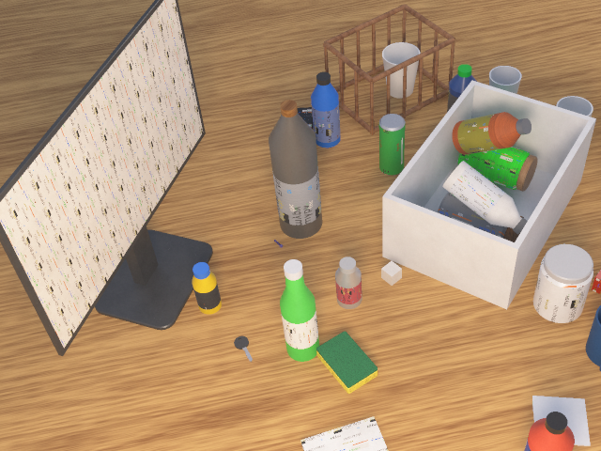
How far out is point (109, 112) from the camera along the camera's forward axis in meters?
1.341

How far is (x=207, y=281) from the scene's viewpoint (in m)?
1.513

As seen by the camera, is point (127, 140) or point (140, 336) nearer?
point (127, 140)

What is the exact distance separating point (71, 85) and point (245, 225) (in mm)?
680

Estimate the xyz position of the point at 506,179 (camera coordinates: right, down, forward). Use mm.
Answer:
(418, -92, 1687)

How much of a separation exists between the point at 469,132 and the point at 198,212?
58.0cm

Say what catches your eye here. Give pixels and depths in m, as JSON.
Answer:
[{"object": "bottle", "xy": [296, 173], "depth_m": 1.549}]

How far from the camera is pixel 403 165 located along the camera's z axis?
1782 millimetres

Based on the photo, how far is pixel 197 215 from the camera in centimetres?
175.0

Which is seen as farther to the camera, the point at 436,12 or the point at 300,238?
the point at 436,12

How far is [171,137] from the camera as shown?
1.568 metres

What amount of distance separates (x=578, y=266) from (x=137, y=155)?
787mm

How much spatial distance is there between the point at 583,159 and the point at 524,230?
1.050 ft

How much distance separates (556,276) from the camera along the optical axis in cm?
141.8

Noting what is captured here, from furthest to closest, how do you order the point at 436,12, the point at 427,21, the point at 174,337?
the point at 436,12, the point at 427,21, the point at 174,337

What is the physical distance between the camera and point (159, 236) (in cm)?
170.5

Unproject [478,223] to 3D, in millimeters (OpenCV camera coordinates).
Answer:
(336, -4, 1573)

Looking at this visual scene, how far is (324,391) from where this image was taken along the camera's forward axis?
144.4cm
